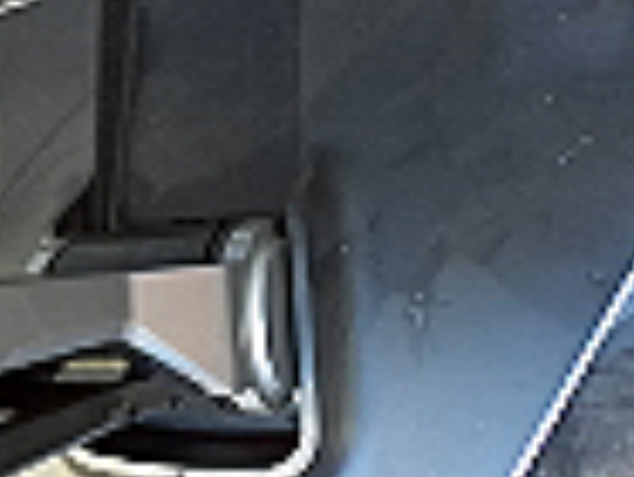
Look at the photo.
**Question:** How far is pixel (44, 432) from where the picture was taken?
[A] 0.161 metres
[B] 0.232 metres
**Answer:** B

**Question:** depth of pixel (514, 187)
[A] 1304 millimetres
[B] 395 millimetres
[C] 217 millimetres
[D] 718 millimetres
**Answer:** B

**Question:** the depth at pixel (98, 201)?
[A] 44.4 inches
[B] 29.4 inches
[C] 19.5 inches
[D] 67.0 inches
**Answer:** C

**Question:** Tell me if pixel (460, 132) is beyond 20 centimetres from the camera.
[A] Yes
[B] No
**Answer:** A

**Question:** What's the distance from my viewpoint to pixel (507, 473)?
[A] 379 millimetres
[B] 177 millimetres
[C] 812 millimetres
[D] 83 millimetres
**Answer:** A

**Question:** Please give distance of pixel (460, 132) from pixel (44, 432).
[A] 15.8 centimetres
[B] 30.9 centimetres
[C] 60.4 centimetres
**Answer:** B

